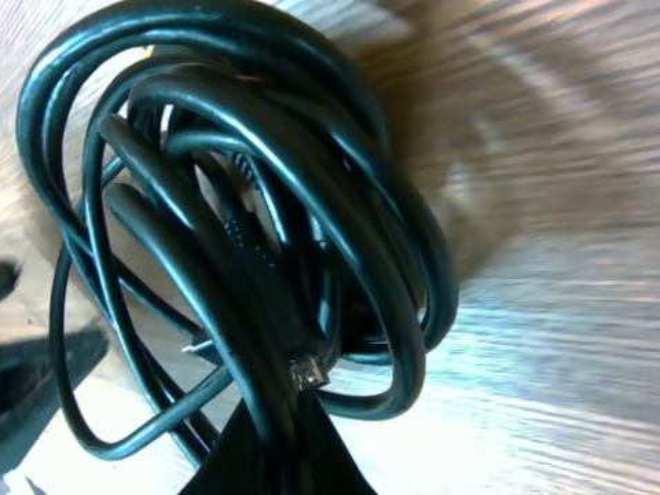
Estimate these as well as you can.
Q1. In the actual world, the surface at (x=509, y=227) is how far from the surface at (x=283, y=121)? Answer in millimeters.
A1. 56

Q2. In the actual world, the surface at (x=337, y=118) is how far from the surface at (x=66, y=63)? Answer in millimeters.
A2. 60

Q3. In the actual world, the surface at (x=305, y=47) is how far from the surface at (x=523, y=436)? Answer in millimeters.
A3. 108

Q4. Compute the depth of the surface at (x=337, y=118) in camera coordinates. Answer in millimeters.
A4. 78

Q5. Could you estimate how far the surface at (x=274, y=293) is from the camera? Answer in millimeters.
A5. 90

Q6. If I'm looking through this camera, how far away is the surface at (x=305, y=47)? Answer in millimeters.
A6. 80

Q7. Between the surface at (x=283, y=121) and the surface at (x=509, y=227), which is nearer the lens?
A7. surface at (x=283, y=121)

